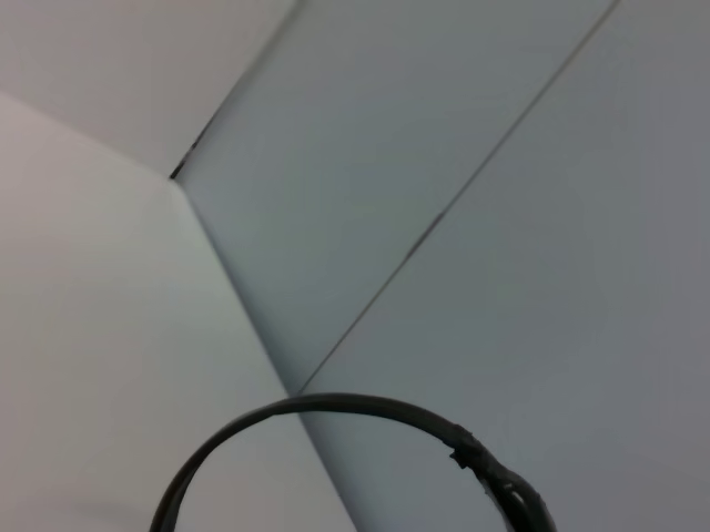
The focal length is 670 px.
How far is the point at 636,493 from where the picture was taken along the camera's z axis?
1.182 feet

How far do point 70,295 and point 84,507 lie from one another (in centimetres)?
18.4

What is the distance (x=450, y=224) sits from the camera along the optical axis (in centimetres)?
51.2

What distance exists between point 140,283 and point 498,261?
28.9 cm

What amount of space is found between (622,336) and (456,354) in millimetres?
117

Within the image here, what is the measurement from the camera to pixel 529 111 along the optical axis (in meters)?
0.496

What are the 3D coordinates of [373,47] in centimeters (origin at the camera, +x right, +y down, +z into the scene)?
(1.0, -21.2, 64.8)

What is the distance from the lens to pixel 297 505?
44.4cm

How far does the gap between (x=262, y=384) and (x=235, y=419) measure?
9.0cm

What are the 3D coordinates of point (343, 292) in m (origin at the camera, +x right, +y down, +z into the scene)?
(-0.016, 0.021, 0.569)

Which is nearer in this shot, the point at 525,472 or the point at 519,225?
the point at 525,472

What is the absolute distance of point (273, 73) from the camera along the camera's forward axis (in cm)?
76.1

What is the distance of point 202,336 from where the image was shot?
0.548 meters

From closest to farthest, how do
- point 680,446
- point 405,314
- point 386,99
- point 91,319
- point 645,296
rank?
point 680,446 → point 645,296 → point 91,319 → point 405,314 → point 386,99

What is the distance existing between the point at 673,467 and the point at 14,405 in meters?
0.343

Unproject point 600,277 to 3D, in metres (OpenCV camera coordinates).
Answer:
(0.147, 0.006, 0.416)

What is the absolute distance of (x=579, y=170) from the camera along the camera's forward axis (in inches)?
17.76

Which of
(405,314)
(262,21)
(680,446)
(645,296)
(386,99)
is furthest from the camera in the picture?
(262,21)

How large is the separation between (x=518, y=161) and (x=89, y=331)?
32.0cm

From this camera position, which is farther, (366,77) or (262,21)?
(262,21)

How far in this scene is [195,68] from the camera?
75.8 centimetres

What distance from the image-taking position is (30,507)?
30.6 centimetres

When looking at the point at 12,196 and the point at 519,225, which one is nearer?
the point at 519,225
